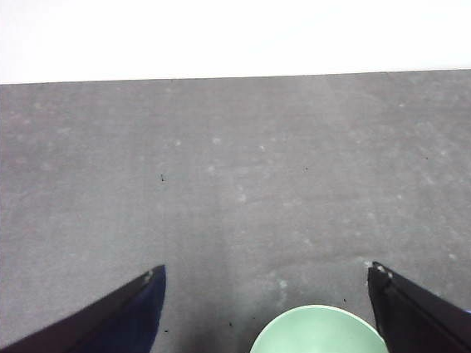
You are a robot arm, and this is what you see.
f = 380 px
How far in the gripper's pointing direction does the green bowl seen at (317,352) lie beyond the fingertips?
8in
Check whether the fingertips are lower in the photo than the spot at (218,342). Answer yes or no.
no
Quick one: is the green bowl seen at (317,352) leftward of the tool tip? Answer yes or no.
no
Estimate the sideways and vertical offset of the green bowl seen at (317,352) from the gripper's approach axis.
right by 2in, then down by 9in
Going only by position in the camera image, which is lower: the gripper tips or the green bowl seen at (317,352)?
the green bowl seen at (317,352)
